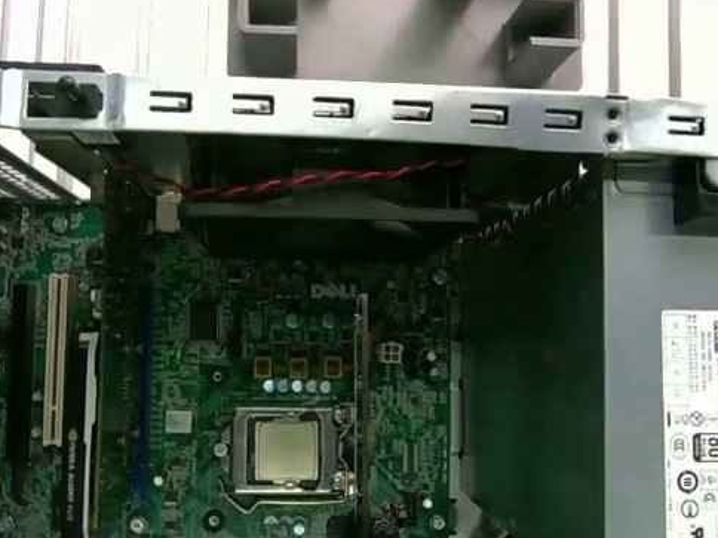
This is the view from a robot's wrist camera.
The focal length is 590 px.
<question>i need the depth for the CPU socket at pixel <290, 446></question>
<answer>about 11.8 inches</answer>
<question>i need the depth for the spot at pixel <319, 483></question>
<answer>about 11.7 inches</answer>
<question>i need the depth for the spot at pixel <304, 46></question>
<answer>about 13.4 inches</answer>
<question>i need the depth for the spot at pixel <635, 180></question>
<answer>about 7.5 inches</answer>
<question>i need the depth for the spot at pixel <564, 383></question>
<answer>about 8.2 inches</answer>
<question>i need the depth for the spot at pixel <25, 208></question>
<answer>about 11.9 inches</answer>
